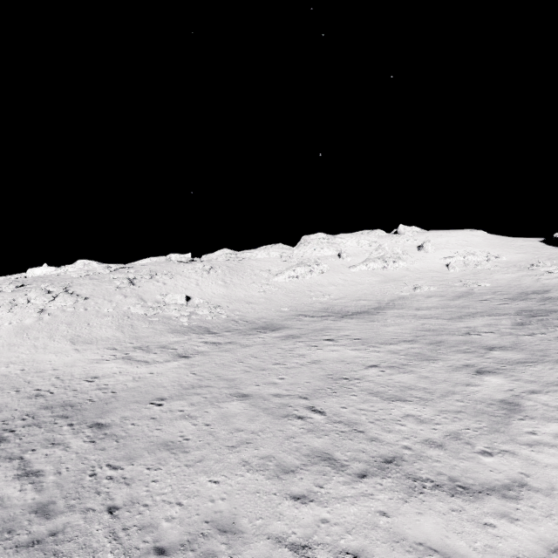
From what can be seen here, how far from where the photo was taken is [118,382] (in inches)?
674

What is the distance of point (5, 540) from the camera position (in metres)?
7.50

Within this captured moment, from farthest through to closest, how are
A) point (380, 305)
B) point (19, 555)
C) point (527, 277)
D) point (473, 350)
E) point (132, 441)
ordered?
1. point (527, 277)
2. point (380, 305)
3. point (473, 350)
4. point (132, 441)
5. point (19, 555)

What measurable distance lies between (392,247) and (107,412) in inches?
2353

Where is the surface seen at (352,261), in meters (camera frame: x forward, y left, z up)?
(58.16, -15.36, 3.54)

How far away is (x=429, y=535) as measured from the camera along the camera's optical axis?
756 centimetres

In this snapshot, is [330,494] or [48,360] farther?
[48,360]

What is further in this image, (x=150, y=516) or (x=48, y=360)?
(x=48, y=360)

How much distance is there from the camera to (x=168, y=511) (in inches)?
327

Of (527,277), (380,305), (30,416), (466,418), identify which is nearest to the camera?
(466,418)

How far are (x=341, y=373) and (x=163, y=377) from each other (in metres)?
11.0

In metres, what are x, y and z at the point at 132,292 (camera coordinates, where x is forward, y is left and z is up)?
(35.88, 18.78, -1.74)

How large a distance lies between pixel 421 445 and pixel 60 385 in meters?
20.0

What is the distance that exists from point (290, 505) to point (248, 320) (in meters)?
23.4

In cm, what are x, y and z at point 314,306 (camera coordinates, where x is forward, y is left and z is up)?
(3775, -478, -372)

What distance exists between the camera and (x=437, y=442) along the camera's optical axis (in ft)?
36.3

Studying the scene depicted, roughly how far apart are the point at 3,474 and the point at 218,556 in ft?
28.5

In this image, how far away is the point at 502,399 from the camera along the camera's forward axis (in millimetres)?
13359

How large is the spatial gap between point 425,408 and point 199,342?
17.9 metres

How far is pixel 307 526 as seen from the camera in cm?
788

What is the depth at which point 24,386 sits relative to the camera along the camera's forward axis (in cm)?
1734

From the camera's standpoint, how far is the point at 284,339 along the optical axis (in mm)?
24000

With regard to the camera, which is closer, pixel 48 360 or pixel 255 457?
pixel 255 457
